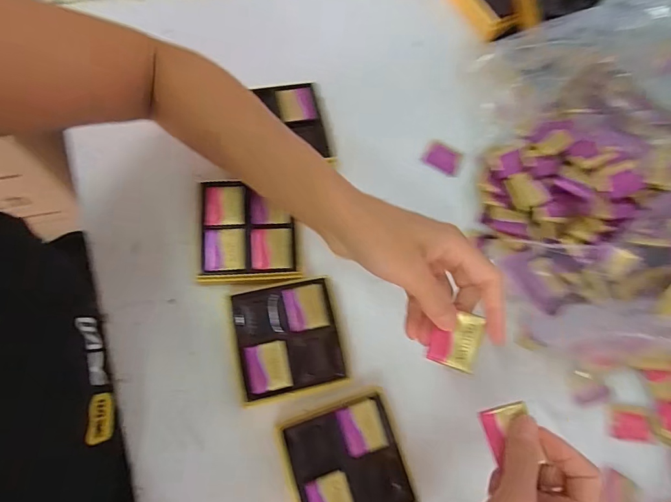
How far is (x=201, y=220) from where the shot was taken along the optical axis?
15.94 inches

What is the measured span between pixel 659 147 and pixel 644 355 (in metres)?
0.22

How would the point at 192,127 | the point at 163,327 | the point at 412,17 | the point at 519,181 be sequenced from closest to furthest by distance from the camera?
the point at 192,127
the point at 163,327
the point at 519,181
the point at 412,17

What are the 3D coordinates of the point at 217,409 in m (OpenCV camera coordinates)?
(-0.102, 0.137, 0.362)

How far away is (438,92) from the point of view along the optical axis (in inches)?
19.60

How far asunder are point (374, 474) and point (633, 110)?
1.531 feet

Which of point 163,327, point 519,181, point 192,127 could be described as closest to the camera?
point 192,127

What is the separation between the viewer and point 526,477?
9.93 inches

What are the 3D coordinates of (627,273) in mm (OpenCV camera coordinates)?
(301, 24, 432)

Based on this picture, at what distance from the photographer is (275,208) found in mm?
399

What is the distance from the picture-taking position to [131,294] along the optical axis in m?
0.39

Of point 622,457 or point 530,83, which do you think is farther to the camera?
point 530,83

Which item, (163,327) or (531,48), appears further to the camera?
(531,48)

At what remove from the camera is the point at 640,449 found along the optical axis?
0.40 metres

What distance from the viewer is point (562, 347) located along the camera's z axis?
0.41m

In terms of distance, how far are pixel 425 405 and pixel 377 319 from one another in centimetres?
9.1

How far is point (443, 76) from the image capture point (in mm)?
502

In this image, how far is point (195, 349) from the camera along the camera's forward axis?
0.38 metres

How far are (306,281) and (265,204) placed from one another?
84 millimetres

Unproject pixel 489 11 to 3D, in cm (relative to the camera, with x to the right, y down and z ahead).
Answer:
(19.0, -29.6, 52.0)

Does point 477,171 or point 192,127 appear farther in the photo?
point 477,171

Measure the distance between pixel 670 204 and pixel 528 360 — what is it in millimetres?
219

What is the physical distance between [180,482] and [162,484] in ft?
0.05
